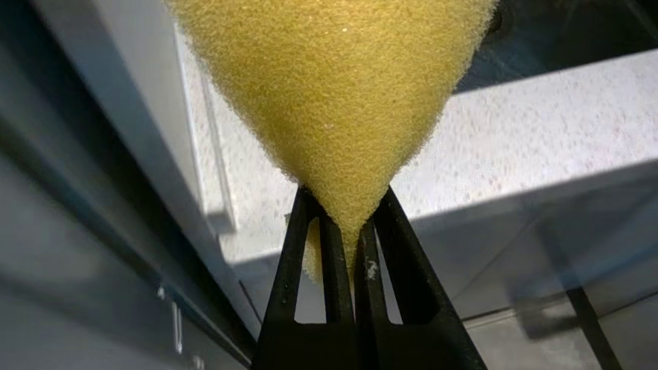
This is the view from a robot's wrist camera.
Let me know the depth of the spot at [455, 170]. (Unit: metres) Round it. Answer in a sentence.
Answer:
Its depth is about 0.38 meters.
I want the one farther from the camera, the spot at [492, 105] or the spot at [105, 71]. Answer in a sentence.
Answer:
I think the spot at [492, 105].
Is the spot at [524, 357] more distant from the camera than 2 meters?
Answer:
Nope.
